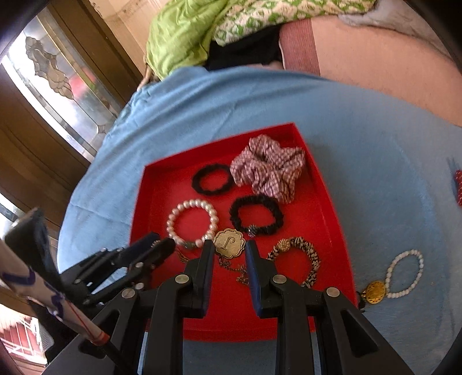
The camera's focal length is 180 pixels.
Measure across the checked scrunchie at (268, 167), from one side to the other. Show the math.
Physical span ≈ 6.8 cm
Edge pixels: (257, 194), (277, 141)
Span in pixels = √((277 − 257)² + (194 − 141)²) = 57 px
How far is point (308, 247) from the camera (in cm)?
15.8
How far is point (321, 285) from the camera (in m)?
0.142
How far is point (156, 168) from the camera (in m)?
0.270
